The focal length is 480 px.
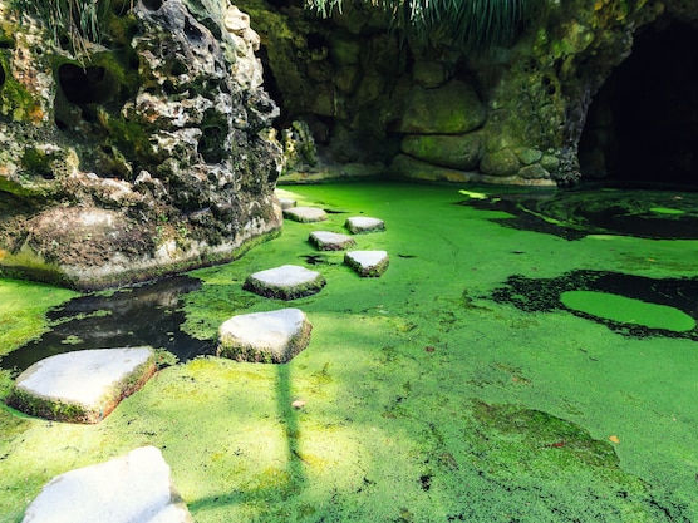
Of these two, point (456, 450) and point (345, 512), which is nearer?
point (345, 512)

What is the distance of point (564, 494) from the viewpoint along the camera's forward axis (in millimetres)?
970

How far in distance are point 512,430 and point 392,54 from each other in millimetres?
6144

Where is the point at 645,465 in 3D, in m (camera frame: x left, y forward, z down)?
(-0.66, 1.05, 0.46)

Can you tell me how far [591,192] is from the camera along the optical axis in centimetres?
560

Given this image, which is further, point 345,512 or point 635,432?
point 635,432

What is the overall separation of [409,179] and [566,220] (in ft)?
9.74

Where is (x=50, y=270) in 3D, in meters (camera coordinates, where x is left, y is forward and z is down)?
(1.25, 2.04, 0.04)

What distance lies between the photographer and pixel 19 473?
3.33ft

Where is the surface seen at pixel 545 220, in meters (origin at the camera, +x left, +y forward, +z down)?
(-1.61, 3.87, -0.34)

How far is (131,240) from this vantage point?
7.11ft

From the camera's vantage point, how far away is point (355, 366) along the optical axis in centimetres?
149

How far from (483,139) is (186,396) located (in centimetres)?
579

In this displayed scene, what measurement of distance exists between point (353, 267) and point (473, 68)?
489 centimetres

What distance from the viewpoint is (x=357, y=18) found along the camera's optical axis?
5.85 metres

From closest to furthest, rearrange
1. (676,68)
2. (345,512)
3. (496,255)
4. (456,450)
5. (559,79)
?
(345,512)
(456,450)
(496,255)
(559,79)
(676,68)

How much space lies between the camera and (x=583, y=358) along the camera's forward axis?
1.56m

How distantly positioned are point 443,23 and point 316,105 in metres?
1.89

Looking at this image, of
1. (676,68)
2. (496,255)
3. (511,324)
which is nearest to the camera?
(511,324)

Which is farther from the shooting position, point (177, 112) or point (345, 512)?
point (177, 112)

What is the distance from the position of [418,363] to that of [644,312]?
3.62 feet

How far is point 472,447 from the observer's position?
1116 mm

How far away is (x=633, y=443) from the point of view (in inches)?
44.5
